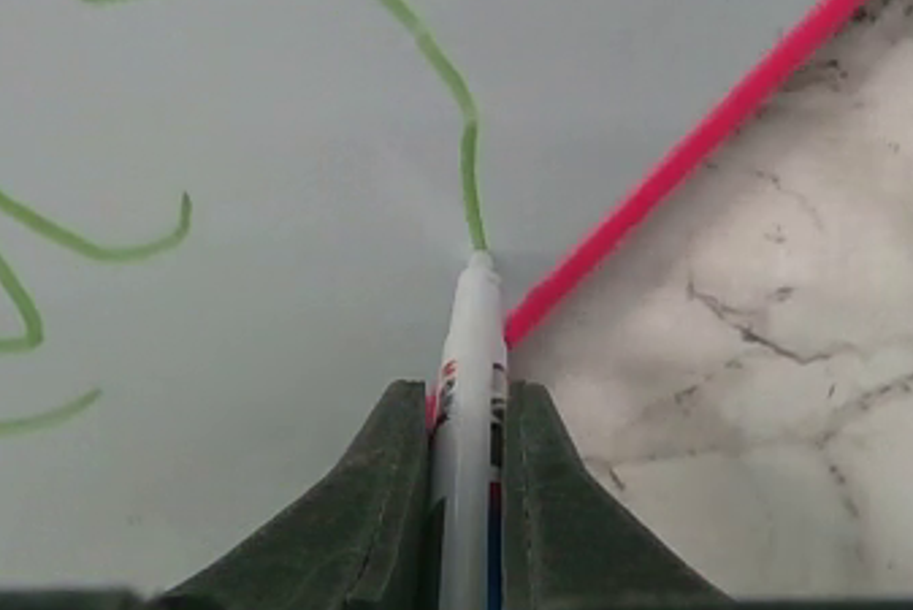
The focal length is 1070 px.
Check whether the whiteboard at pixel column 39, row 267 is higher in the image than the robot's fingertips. Yes.
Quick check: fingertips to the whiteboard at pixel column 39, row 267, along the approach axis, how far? 1.2 in ahead.
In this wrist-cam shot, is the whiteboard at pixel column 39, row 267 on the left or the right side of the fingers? The whiteboard at pixel column 39, row 267? left.
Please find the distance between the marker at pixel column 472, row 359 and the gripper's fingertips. 0.3 in, roughly.
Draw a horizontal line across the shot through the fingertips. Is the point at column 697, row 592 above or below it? In the shot, the point at column 697, row 592 is below the fingertips.
